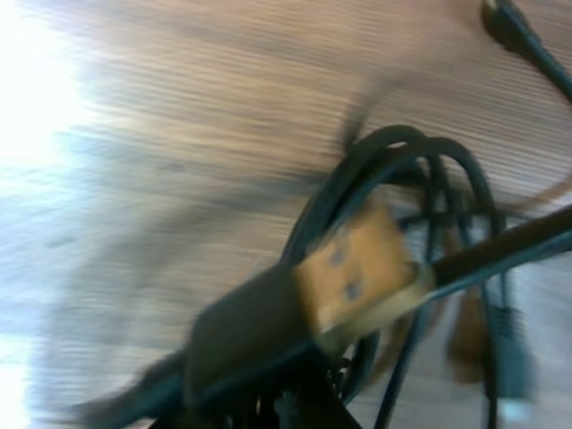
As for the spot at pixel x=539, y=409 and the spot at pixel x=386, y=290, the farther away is the spot at pixel x=539, y=409.
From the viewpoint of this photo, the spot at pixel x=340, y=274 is 81 millimeters away.
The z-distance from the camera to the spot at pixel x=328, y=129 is 173 millimeters.
